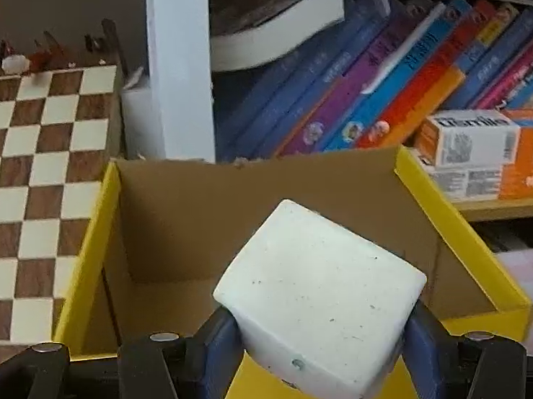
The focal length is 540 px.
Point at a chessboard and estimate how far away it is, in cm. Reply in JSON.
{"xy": [37, 142], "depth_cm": 39.3}
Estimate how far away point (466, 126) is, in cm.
49.1
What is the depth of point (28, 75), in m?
0.431
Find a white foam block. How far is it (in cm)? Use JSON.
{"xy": [322, 304], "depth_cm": 13.8}
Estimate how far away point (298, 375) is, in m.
0.133
